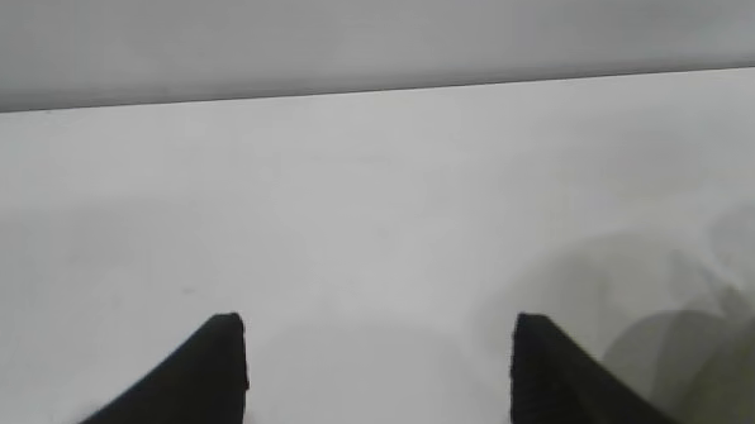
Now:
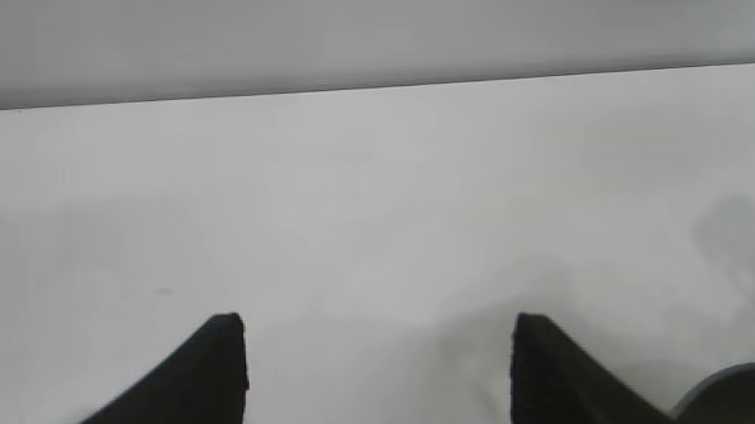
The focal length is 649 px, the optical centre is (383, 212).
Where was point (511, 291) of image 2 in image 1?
[522, 296]
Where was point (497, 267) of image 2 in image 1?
[509, 271]
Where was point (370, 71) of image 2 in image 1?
[385, 74]
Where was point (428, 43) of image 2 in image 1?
[443, 47]
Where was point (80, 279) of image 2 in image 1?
[96, 276]
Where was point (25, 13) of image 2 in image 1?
[47, 15]
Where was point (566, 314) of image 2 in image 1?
[578, 319]
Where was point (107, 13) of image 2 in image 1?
[126, 15]
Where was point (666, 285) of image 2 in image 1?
[680, 292]
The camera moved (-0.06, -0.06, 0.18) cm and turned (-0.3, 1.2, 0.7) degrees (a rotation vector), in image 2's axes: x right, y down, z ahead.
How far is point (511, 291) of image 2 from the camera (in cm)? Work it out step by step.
Same point in image 1: (522, 296)
Lens distortion: small
Without the rotation = (522, 296) rotated by (0.3, -1.2, -0.7) degrees = (509, 291)
Parallax in x = 509 - 511 = -2 px, too small to triangulate
Estimated depth ≈ 35.2 cm
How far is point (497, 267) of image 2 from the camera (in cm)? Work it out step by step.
Same point in image 1: (509, 271)
Lens distortion: small
Without the rotation = (509, 271) rotated by (0.3, -1.2, -0.7) degrees = (496, 266)
Parallax in x = 496 - 497 = -1 px, too small to triangulate
Estimated depth ≈ 35.8 cm
